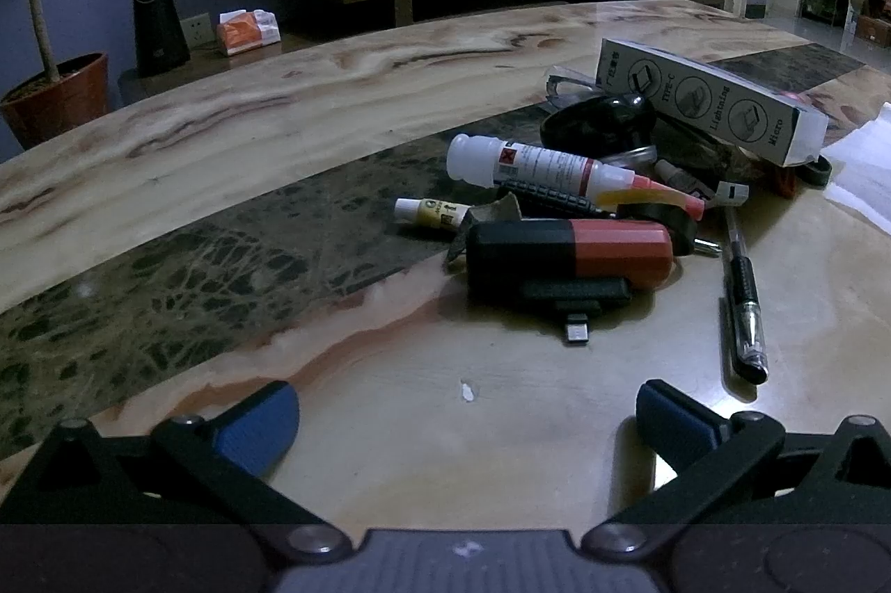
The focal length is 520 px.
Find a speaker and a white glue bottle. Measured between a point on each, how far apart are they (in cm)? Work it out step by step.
Speaker: at (157, 19), depth ≈ 87.3 cm
White glue bottle: at (521, 164), depth ≈ 23.9 cm
Gap across the image ≈ 85.9 cm
Depth gap = 87.3 - 23.9 = 63.4 cm
Distance = √(gap across the image² + depth gap²) = √(85.9² + 63.4²) = 106.8 cm
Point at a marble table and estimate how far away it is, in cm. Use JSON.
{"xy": [200, 173], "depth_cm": 28.3}
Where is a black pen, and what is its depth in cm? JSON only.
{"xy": [743, 299], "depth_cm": 18.3}
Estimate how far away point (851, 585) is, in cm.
3.8
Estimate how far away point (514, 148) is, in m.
0.244
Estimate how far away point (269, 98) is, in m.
0.383
